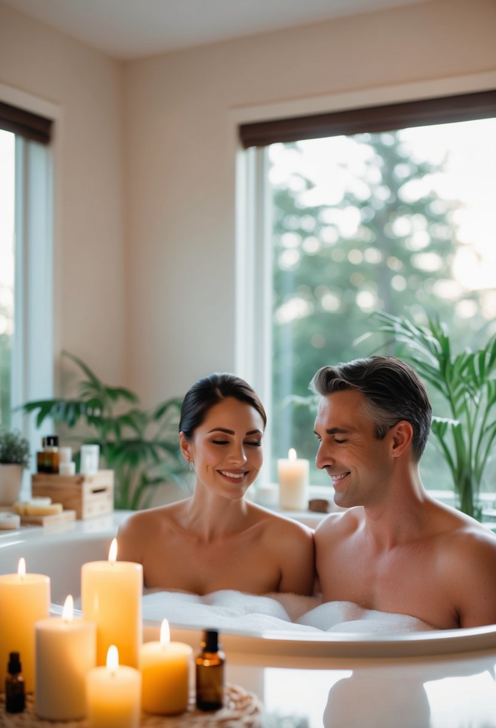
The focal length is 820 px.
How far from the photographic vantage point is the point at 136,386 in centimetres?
381

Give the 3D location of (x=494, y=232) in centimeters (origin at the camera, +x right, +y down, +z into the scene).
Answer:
(100, -53, 331)

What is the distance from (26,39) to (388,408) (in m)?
2.26

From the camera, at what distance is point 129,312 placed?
12.6 ft

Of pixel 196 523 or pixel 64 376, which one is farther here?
pixel 64 376

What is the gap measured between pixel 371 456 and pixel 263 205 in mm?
1976

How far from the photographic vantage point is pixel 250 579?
227 centimetres

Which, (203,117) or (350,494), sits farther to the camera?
(203,117)

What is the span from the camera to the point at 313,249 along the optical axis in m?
3.61

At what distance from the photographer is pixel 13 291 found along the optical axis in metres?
3.43

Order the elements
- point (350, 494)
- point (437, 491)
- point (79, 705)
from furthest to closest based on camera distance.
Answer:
1. point (437, 491)
2. point (350, 494)
3. point (79, 705)

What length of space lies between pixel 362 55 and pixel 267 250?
0.91 m

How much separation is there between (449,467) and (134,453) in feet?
4.19

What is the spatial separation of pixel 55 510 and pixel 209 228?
1457mm

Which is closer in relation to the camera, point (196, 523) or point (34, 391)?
point (196, 523)

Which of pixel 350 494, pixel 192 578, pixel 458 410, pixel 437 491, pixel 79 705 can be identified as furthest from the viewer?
pixel 437 491

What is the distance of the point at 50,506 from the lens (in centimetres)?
279

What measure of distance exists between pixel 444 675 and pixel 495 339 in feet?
5.19

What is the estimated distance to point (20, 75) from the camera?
126 inches

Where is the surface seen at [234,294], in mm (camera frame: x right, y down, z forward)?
(-57, -301, 3549)

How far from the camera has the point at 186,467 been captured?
3.46 m

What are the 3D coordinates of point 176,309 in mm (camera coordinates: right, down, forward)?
(-323, -248, 3699)

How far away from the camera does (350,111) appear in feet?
10.9
